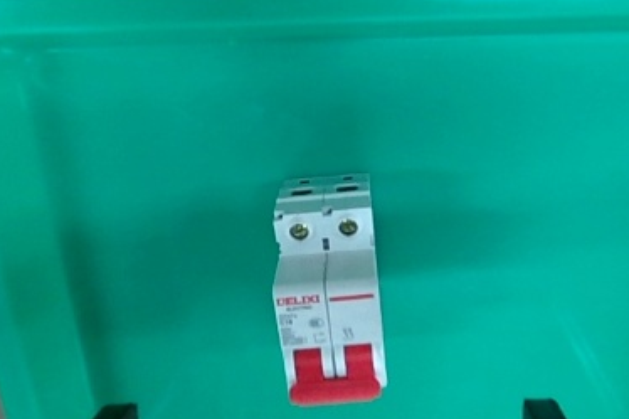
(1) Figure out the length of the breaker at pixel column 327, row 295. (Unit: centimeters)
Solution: 8.6 centimeters
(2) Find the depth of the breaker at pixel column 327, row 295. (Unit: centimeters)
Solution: 22.0 centimeters
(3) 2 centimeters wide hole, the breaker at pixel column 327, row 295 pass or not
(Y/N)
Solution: N
